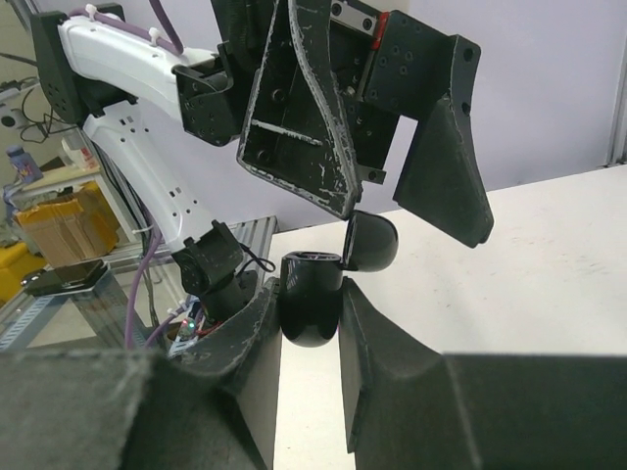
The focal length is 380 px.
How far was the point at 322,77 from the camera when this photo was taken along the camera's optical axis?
0.533 feet

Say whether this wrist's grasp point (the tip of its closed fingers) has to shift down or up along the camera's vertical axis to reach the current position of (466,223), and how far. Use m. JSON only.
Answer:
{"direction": "up", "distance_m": 0.024}

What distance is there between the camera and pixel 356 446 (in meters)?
0.08

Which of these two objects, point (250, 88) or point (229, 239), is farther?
point (229, 239)

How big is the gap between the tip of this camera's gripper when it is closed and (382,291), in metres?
0.42

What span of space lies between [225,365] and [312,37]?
0.497ft

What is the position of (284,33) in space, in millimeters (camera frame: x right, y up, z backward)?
(-14, 96, -178)

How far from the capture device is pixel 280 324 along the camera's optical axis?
125 mm

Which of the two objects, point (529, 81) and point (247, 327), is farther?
point (529, 81)

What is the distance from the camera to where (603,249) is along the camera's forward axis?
1.729 ft

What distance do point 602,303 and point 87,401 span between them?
556 millimetres

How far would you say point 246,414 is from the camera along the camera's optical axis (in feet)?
0.20

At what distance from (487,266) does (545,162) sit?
384 mm

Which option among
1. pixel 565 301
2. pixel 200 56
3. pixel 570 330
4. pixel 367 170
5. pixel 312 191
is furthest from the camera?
pixel 565 301

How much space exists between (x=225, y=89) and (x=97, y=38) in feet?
0.62

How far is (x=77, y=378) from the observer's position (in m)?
0.03

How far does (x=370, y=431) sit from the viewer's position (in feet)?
0.21

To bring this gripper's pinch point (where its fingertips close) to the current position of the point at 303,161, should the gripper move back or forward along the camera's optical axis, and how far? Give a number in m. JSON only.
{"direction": "forward", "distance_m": 0.020}

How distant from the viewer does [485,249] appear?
1.924ft

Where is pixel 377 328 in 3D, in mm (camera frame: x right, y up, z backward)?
(15, -22, -92)

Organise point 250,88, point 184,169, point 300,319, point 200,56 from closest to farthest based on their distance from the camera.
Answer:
point 300,319 → point 250,88 → point 200,56 → point 184,169

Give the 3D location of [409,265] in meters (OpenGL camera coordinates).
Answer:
(0.147, -0.044, -0.596)

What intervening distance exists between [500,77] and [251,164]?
0.69 m

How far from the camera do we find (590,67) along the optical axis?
692mm

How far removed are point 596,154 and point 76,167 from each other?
211.3cm

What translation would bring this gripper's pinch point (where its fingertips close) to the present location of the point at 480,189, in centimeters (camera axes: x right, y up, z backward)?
(8.3, 4.1, -3.7)

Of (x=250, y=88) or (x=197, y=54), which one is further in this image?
(x=197, y=54)
